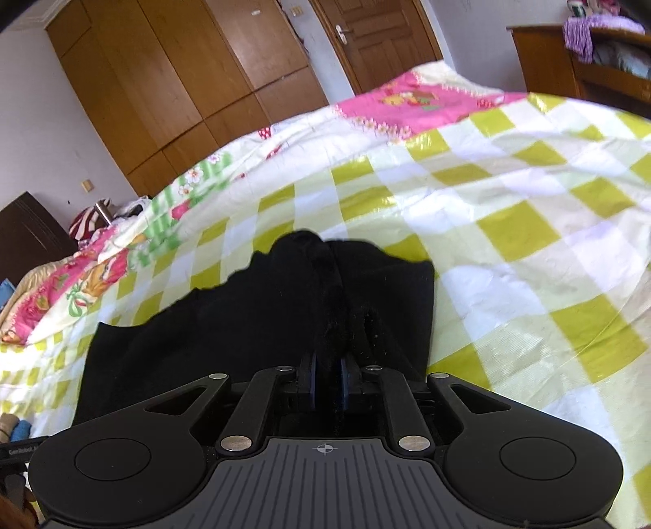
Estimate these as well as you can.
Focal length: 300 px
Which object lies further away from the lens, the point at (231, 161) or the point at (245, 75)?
Looks like the point at (245, 75).
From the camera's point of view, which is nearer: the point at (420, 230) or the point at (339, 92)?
The point at (420, 230) is the nearer one.
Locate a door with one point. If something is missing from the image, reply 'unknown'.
(374, 41)
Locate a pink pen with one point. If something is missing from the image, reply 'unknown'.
unknown
